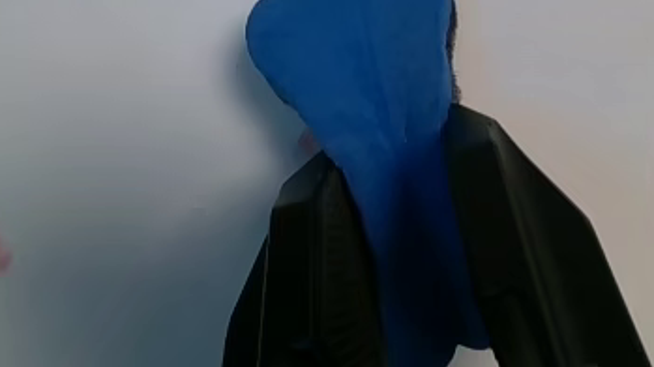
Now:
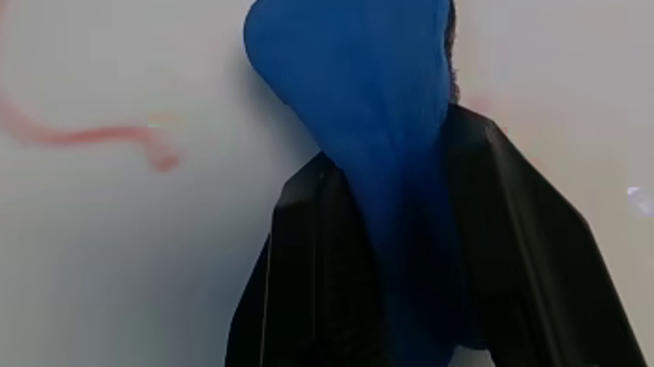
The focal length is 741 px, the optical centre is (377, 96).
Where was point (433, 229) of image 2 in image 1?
moved
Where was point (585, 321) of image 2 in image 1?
on the gripper
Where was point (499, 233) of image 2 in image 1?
on the gripper
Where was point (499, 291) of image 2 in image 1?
on the gripper
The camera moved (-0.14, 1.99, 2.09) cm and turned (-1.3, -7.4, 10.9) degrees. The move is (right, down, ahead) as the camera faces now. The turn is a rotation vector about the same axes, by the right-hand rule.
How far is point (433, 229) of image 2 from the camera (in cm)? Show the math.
In image 1: it moved, so can't triangulate
Depth by eye ≈ 12.4 cm
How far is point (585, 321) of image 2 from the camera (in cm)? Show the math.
In image 1: it moves with the camera, so can't triangulate
Depth by eye ≈ 8.5 cm
